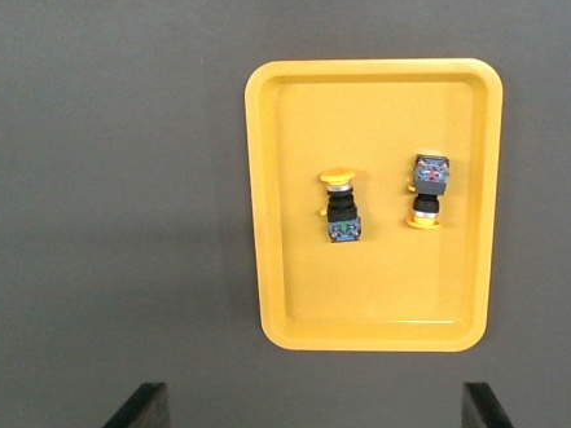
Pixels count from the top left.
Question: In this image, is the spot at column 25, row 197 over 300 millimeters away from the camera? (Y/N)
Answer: Y

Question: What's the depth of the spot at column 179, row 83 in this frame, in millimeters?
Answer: roughly 571 millimeters

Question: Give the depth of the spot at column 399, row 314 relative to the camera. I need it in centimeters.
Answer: roughly 60 centimeters

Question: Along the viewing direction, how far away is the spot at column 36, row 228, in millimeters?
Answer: roughly 651 millimeters

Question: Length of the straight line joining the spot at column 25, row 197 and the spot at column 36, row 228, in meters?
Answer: roughly 0.04 meters

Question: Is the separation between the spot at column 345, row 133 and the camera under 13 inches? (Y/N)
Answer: N

